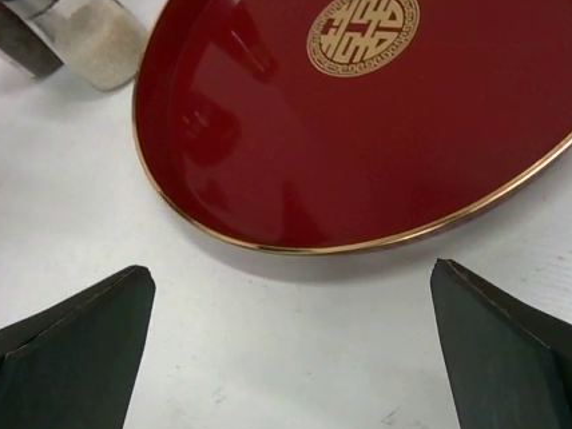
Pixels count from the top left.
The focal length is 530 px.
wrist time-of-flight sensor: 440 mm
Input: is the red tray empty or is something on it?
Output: The part of the tray in view is empty, with just a printed emblem and some reflections on it.
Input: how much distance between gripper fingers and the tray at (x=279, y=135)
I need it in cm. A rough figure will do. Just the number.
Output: 17
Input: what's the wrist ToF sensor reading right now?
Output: 440 mm
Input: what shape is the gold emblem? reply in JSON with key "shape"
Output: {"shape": "round"}
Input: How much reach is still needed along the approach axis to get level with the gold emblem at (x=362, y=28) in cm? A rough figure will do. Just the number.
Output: 20
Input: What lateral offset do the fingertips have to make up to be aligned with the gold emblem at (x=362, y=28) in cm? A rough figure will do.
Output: right: 4
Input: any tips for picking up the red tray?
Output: Grip it by the rim and keep it level, since the glossy surface could be slippery or scratch.
